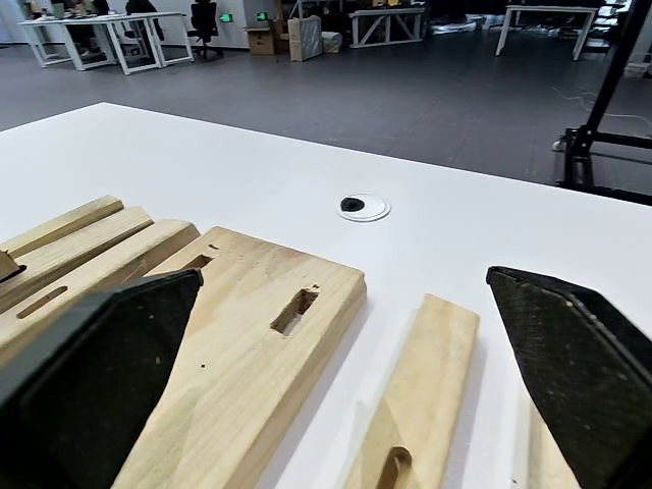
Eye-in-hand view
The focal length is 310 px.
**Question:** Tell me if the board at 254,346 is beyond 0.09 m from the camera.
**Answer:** Yes

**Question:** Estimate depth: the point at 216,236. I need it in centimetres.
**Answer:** 24.6 cm

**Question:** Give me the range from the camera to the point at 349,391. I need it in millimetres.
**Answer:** 173 mm

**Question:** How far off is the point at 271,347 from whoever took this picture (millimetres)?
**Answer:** 165 mm

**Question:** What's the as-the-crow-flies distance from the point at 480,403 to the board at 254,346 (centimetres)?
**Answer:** 12.5 cm

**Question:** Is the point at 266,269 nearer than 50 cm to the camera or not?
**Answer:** Yes

